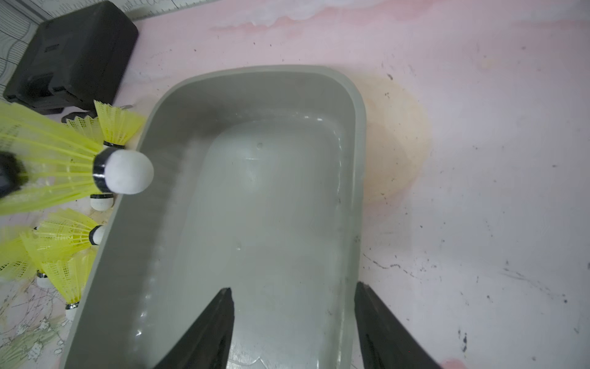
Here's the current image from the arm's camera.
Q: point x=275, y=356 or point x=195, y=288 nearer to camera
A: point x=275, y=356
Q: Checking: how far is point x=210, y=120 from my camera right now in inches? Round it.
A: 12 inches
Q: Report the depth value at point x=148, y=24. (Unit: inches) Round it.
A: 17 inches
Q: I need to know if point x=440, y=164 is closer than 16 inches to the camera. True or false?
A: true
